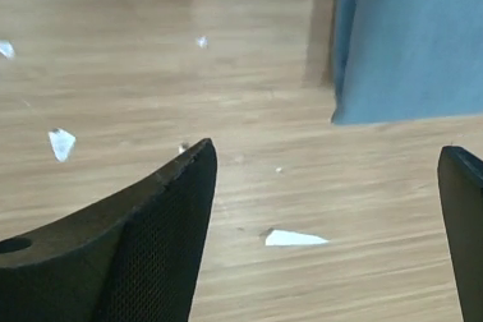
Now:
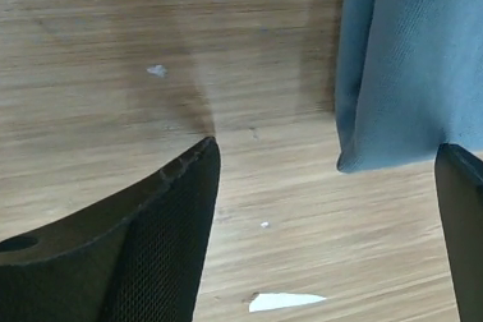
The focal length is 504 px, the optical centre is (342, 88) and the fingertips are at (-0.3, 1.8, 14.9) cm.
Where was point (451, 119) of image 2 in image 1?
[420, 88]
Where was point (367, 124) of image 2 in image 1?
[352, 88]
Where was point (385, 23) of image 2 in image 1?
[363, 12]
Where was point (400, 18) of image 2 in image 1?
[373, 9]
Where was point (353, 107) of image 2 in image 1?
[342, 75]
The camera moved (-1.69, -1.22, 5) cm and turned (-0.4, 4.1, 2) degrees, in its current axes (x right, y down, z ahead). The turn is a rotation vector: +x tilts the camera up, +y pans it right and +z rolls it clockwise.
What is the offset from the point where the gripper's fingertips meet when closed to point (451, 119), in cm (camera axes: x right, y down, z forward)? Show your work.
In image 1: (420, 88)
Lens distortion: small
Without the rotation = (420, 88) rotated by (0.4, -4.1, -2) degrees = (383, 82)
Disparity in x = 383 - 451 = -68 px
Pixels from centre = 383 - 342 = 41 px
Depth = (focal length · move right - pixels from centre · move ahead) / disparity = (504 · (-1.69) - 41 · 5) / (-68) = (-851.76 - 205) / (-68) = -1056.76 / (-68) = 15.5 cm
Right of the camera = (x - centre x) · depth / focal length = (451 - 342) · 15.5 / 504 = 3.4 cm
Down from the camera = (y - centre y) · depth / focal length = (119 - 88) · 15.5 / 504 = 1.0 cm
Offset = (right, down, depth) - fingertips = (3.4, 1.0, 15.5) - (-0.3, 1.8, 14.9) = (3.7, -0.8, 0.6) cm
Is that point where the fingertips would close? maybe
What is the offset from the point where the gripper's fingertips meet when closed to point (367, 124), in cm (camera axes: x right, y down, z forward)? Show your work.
In image 1: (352, 88)
Lens distortion: small
Without the rotation = (352, 88) rotated by (0.4, -4.1, -2) degrees = (316, 85)
Disparity in x = 316 - 367 = -51 px
Pixels from centre = 316 - 342 = -26 px
Depth = (focal length · move right - pixels from centre · move ahead) / disparity = (504 · (-1.69) - (-26) · 5) / (-51) = (-851.76 - (-130)) / (-51) = -721.76 / (-51) = 14.2 cm
Right of the camera = (x - centre x) · depth / focal length = (367 - 342) · 14.2 / 504 = 0.7 cm
Down from the camera = (y - centre y) · depth / focal length = (124 - 88) · 14.2 / 504 = 1.0 cm
Offset = (right, down, depth) - fingertips = (0.7, 1.0, 14.2) - (-0.3, 1.8, 14.9) = (1.0, -0.8, -0.7) cm
Is that point where the fingertips would close? maybe
